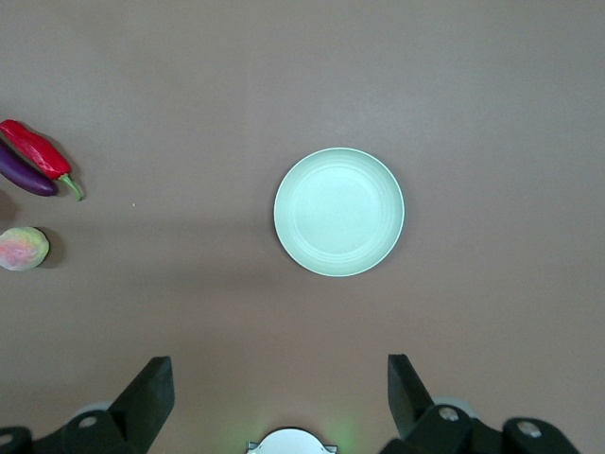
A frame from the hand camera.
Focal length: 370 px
Question: Measuring sideways from the eggplant, which edge of the frame, left or right, could a ruler reach only in the longest distance?
Answer: right

Question: To hold on to the chili pepper at (32,146) with a single half-width crop, which side should I cut away, right or left?
Answer: right

